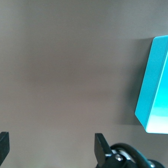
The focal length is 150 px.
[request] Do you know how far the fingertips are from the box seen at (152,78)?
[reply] ~17.5 inches
